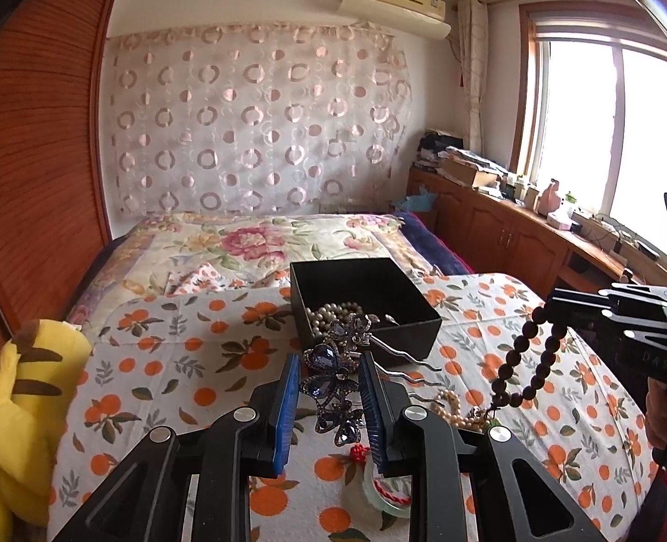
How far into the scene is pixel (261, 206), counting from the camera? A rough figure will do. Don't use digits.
Two hundred six centimetres.
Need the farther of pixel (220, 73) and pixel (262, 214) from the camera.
Pixel (262, 214).
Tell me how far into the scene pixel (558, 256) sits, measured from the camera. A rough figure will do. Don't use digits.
One hundred four centimetres.
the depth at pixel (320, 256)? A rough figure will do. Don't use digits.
One hundred seven centimetres.
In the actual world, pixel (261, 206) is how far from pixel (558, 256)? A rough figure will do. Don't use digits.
One hundred ninety-six centimetres.
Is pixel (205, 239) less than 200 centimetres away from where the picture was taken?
Yes.
